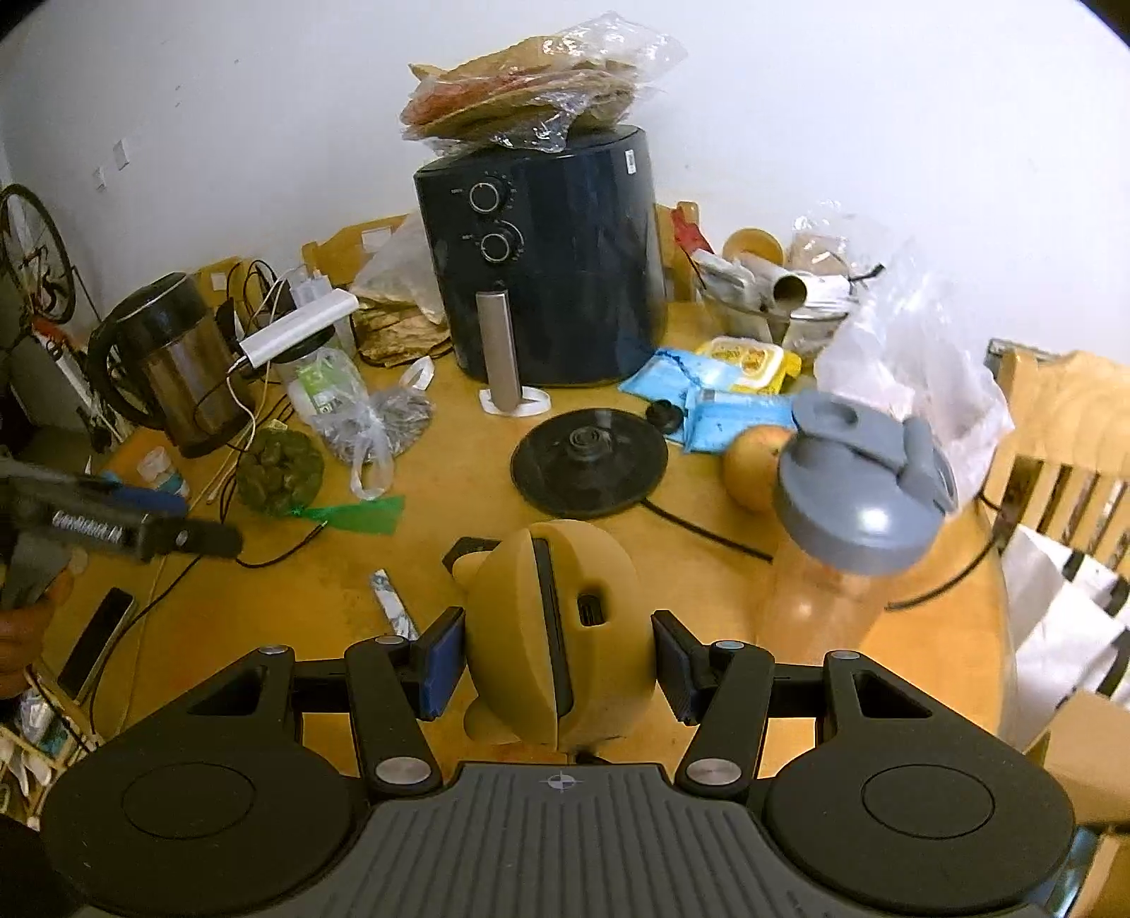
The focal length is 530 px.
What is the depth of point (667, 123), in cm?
58.7
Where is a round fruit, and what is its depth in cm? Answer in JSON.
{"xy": [751, 457], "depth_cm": 40.5}
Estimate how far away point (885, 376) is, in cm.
38.2
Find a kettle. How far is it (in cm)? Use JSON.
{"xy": [174, 355], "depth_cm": 51.0}
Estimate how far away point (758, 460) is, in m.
0.402
